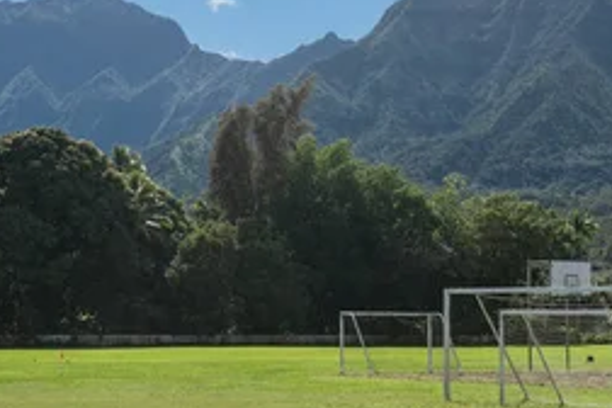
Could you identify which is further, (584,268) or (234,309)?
(234,309)

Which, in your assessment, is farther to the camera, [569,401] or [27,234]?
[27,234]

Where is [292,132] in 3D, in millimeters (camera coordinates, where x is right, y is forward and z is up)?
(-928, 79974, 5121)

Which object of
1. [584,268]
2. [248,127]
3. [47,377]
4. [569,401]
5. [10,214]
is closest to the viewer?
[569,401]

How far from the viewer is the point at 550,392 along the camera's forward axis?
26.2m

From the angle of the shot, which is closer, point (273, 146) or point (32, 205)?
point (32, 205)

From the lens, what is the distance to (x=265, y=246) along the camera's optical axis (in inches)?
2791

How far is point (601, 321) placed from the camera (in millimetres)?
35015

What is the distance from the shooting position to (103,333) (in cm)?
6809

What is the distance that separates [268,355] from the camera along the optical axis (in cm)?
5015

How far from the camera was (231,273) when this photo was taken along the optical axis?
2744 inches

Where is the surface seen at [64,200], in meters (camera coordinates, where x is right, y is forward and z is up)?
(-14.33, 67.28, 0.22)

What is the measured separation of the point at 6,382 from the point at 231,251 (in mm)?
40890

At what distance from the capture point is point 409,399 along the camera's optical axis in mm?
23676

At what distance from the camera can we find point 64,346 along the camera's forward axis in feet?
207

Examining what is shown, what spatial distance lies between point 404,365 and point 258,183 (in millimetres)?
40762

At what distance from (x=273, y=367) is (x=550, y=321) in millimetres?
9442

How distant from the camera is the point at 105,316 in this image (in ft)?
227

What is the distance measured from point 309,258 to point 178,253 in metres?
10.5

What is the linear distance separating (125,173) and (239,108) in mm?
9333

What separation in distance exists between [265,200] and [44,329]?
63.7 feet

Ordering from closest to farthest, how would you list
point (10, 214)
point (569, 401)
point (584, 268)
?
point (569, 401) < point (584, 268) < point (10, 214)

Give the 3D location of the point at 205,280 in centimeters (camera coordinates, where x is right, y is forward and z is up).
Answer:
(-617, 6924, -471)
